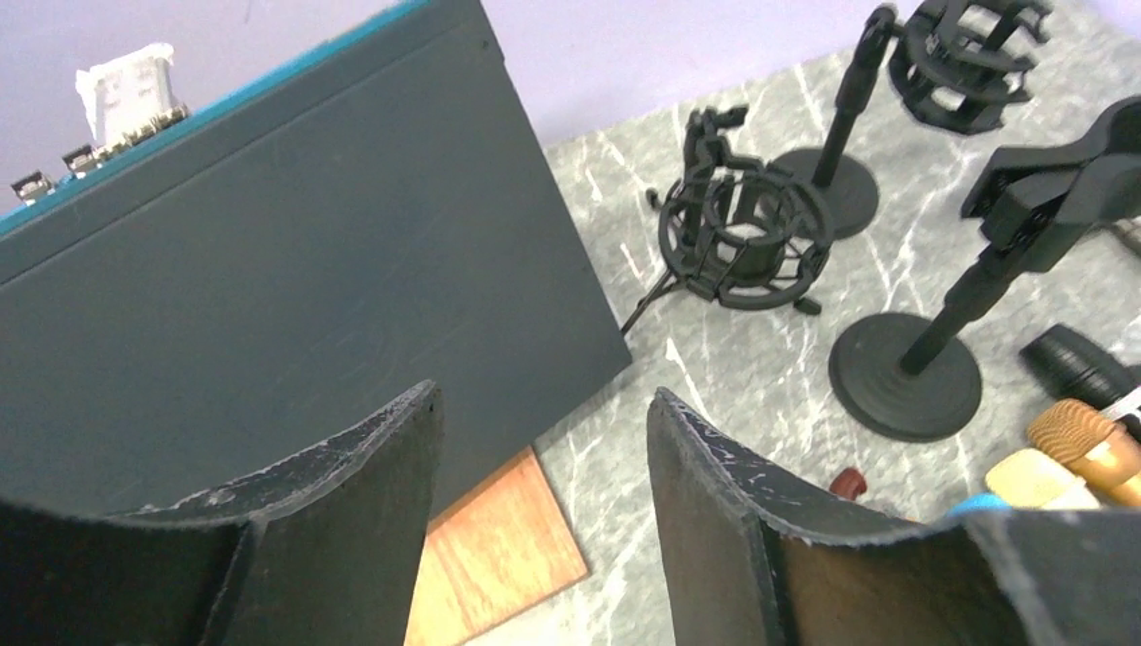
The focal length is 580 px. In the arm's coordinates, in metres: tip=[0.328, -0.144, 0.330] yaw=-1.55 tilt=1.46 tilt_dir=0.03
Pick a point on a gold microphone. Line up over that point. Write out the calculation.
Gold microphone: at (1087, 440)
Going straight down, the gripper lands at: (606, 588)
Error right in the image: about 0.325 m
Error up in the image: about 0.078 m
Image right, in the arm's axes = (cos(yaw), sin(yaw)) = (cos(-1.55), sin(-1.55)) = (0.021, -1.000)
Image up, in the arm's axes = (-sin(yaw), cos(yaw)) = (1.000, 0.021)
Move = error right * image right + error up * image up = 0.325 * (0.021, -1.000) + 0.078 * (1.000, 0.021) = (0.085, -0.323) m
New position = tip + move = (0.328, -0.144) + (0.085, -0.323) = (0.413, -0.467) m
Length of the move = sqrt(0.085^2 + (-0.323)^2) = 0.334 m
Lined up before moving (within 0.02 m)? 0.334 >= 0.02, so no
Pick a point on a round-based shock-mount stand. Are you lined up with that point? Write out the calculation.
Round-based shock-mount stand: at (916, 407)
Going straight down, the gripper lands at: (606, 588)
Error right in the image: about 0.239 m
Error up in the image: about 0.119 m
Image right, in the arm's axes = (cos(yaw), sin(yaw)) = (cos(-1.55), sin(-1.55)) = (0.021, -1.000)
Image up, in the arm's axes = (-sin(yaw), cos(yaw)) = (1.000, 0.021)
Move = error right * image right + error up * image up = 0.239 * (0.021, -1.000) + 0.119 * (1.000, 0.021) = (0.124, -0.237) m
New position = tip + move = (0.328, -0.144) + (0.124, -0.237) = (0.452, -0.381) m
Length of the move = sqrt(0.124^2 + (-0.237)^2) = 0.267 m
Lined up (within 0.02 m)? 0.267 >= 0.02, so no
